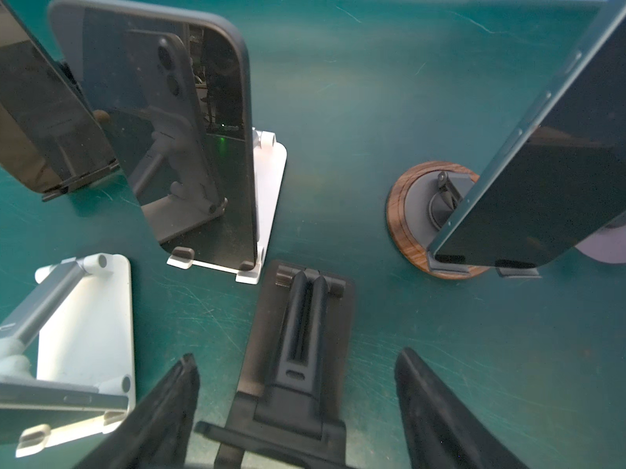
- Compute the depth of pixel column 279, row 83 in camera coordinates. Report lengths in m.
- 0.254 m.
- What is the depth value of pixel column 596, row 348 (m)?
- 0.213 m.
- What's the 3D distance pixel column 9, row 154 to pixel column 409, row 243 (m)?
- 0.297 m.
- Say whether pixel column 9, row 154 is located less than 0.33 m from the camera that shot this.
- Yes.
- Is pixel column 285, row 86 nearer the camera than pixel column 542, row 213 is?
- No.
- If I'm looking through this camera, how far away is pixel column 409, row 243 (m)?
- 0.212 m.
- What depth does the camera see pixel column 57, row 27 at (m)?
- 0.079 m.
